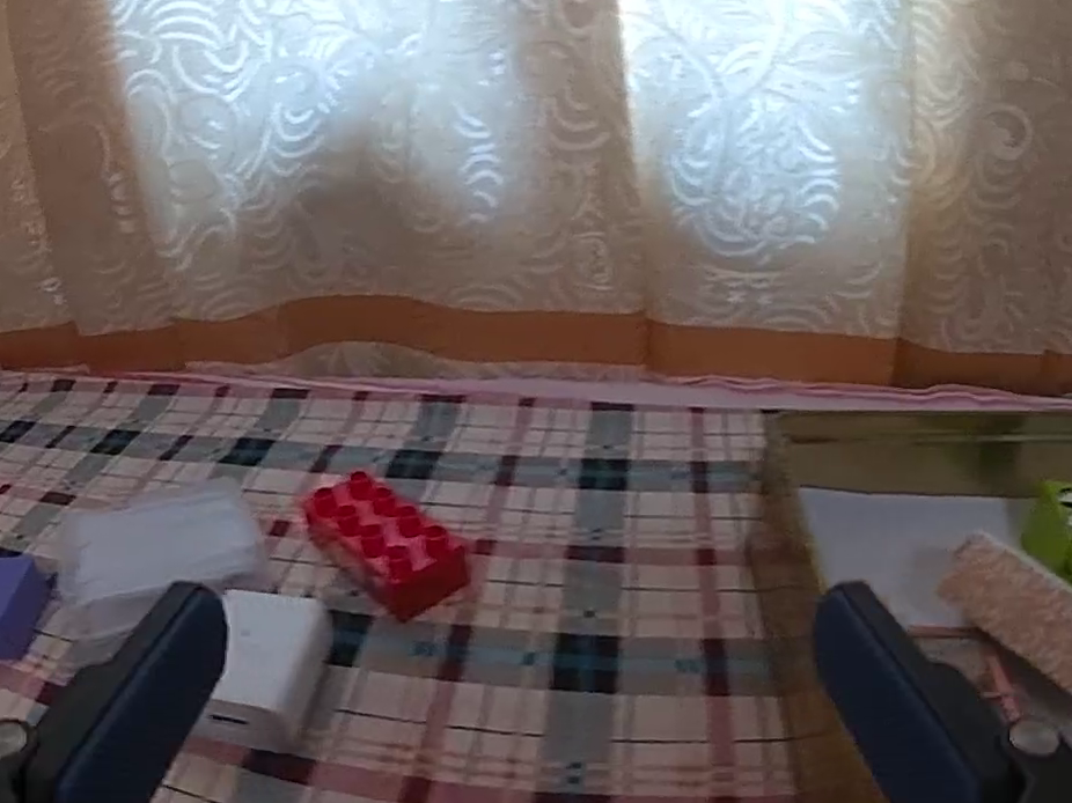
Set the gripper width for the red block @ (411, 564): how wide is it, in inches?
Approximately 1.3 inches
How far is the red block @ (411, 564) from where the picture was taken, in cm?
Approximately 22.7 centimetres
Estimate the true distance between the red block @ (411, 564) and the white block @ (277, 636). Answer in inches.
Approximately 2.1 inches
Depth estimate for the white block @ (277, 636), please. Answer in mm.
Approximately 193 millimetres
